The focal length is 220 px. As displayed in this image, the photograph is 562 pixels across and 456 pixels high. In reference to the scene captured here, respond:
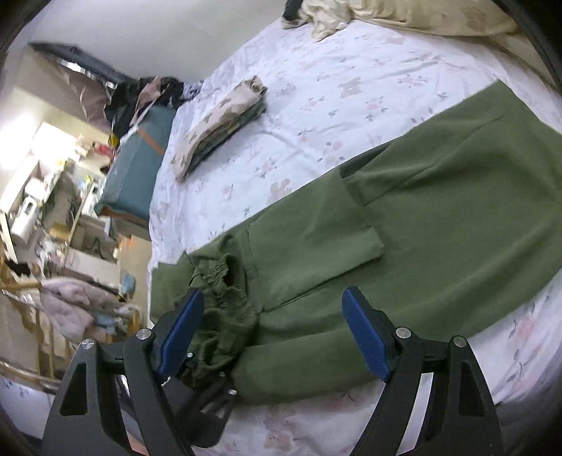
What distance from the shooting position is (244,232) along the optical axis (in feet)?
1.10

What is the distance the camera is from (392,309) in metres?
0.17

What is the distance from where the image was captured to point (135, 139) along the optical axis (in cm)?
73.2

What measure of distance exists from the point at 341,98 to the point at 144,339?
0.42m

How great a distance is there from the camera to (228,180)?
46.1 cm

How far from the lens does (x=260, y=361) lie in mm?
209

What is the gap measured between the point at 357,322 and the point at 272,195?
0.963 ft

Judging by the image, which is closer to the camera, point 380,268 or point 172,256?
point 380,268

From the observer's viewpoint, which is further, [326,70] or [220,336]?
[326,70]

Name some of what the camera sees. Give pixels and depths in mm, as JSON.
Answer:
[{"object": "floral bed sheet", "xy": [333, 91], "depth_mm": 339}, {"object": "waistband", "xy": [224, 298], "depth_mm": 256}, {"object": "teal box", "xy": [140, 168], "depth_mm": 698}]

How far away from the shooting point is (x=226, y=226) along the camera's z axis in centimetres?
40.7

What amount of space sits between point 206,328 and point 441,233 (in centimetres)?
27.8

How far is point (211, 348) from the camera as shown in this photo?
226 millimetres

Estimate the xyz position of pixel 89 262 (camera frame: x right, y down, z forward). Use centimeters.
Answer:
(-217.2, 34.3, 187.4)

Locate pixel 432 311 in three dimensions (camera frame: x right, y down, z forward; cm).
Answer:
(13.1, 6.4, 13.4)

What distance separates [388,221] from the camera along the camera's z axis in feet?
0.64

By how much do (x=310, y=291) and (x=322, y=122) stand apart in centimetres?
27.9

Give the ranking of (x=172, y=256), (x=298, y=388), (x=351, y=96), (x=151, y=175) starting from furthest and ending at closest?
1. (x=151, y=175)
2. (x=172, y=256)
3. (x=351, y=96)
4. (x=298, y=388)
